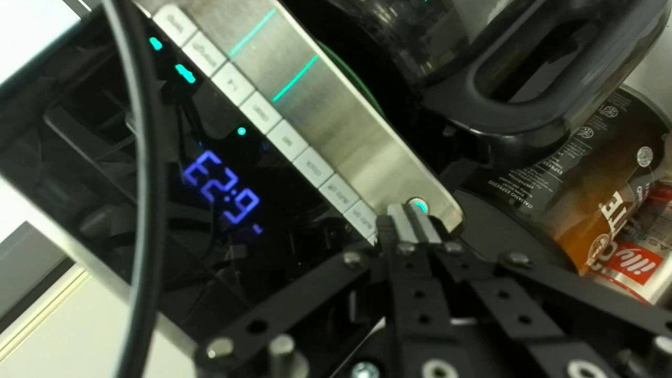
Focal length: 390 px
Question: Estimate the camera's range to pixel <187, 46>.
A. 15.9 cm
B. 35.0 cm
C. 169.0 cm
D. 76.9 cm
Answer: A

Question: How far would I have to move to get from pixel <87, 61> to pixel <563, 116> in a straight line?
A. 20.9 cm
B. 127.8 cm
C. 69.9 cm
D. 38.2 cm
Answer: A

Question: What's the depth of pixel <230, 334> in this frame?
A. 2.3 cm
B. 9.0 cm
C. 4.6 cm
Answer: B

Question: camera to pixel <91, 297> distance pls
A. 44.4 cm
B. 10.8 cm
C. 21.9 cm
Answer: A

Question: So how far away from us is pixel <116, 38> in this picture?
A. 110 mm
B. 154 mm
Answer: B

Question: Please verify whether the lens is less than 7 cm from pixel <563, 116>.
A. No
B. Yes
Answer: A

